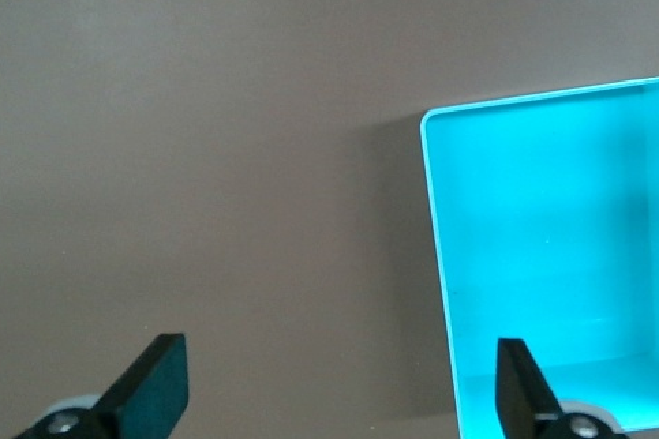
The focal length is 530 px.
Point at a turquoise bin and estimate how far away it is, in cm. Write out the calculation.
Location: (573, 197)
Endpoints: (565, 90), (606, 409)
Size in pixels = sqrt((606 - 565)^2 + (409 - 90)^2) = 322 px
Real size: about 31.6 cm
Distance from the camera = focal length * real size / size in pixels = 530 * 31.6 / 322 = 52.0 cm
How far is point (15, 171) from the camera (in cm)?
53.9
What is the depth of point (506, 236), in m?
0.55
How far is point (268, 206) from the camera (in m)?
0.55
